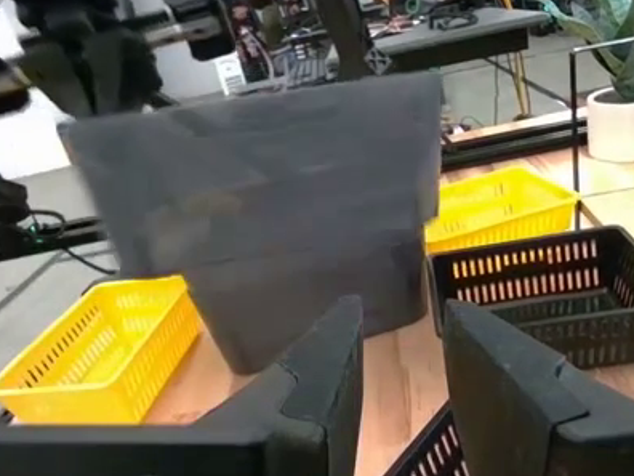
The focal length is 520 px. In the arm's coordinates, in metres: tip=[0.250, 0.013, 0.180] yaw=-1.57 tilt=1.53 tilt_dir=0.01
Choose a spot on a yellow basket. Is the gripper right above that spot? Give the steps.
Yellow basket: at (66, 390)
Spot straight below the gripper: below the picture
Offset right in the picture ≈ -0.253 m
Offset up in the picture ≈ 0.194 m
Picture right, in the arm's axes = (cos(yaw), sin(yaw)) = (cos(-1.57), sin(-1.57)) = (0.001, -1.000)
Picture up, in the arm's axes = (-sin(yaw), cos(yaw)) = (1.000, 0.001)
Move = offset right · picture right + offset up · picture up = -0.253 · (0.001, -1.000) + 0.194 · (1.000, 0.001) = (0.194, 0.253) m
Target = tip + move = (0.250, 0.013) + (0.194, 0.253) = (0.444, 0.266) m
Length of the move = √(0.194² + 0.253²) = 0.319 m
Lined up (within 0.02 m)? 0.319 ≥ 0.02, so no
